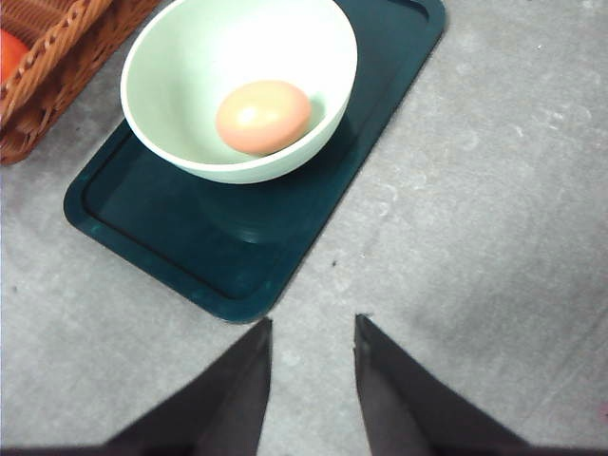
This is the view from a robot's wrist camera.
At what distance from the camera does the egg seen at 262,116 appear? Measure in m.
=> 0.241 metres.
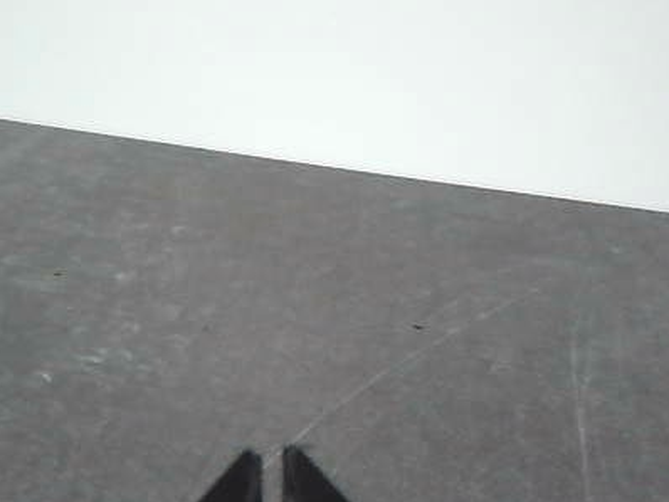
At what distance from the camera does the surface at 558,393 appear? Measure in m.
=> 0.430 metres.
